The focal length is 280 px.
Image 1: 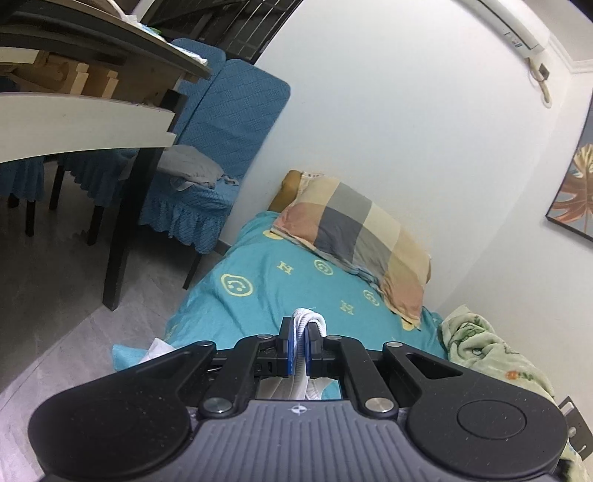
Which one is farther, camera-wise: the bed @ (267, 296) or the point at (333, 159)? The point at (333, 159)
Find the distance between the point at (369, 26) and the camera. ~95.3 cm
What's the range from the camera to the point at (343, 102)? ~112.2 cm
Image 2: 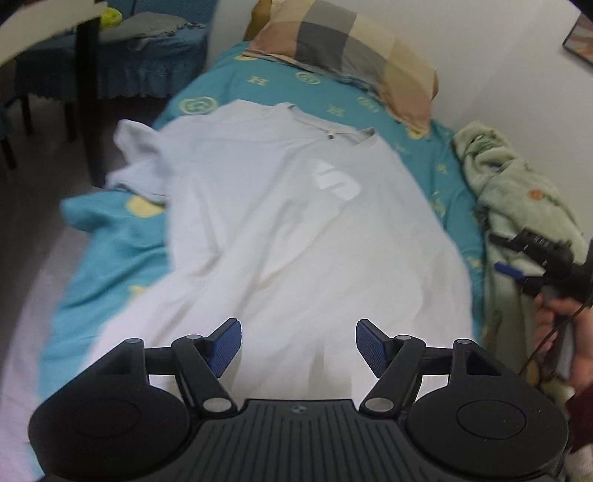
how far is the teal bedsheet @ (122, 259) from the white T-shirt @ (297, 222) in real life ~21.1 cm
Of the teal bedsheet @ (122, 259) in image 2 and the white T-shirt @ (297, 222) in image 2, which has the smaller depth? The teal bedsheet
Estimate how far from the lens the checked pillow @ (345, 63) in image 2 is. ~74.8 cm
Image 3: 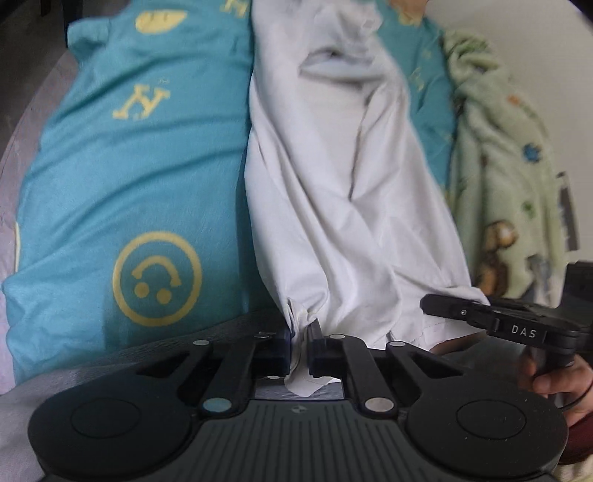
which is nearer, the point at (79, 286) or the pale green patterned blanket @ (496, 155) The point at (79, 286)
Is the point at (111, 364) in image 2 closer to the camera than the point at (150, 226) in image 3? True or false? True
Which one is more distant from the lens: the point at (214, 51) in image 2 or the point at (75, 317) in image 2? The point at (214, 51) in image 2
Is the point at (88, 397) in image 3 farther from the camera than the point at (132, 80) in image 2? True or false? False
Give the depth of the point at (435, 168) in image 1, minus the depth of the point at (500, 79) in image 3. 71.1 cm
